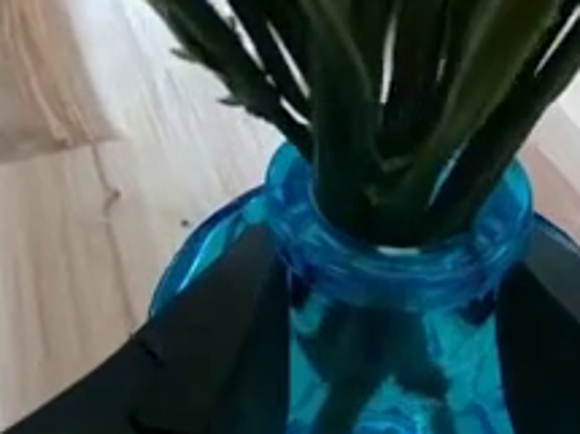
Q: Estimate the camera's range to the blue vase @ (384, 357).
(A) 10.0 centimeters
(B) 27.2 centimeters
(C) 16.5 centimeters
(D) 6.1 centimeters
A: A
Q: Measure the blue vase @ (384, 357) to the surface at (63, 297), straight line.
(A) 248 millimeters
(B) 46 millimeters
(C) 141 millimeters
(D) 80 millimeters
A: C
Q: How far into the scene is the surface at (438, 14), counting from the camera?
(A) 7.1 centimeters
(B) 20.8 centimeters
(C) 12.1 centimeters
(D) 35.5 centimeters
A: A
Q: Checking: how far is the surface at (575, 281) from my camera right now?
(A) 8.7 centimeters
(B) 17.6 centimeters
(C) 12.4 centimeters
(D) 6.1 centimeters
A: A
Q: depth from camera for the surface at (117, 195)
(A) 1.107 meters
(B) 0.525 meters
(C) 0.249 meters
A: C
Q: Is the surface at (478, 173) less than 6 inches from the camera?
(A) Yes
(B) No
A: A
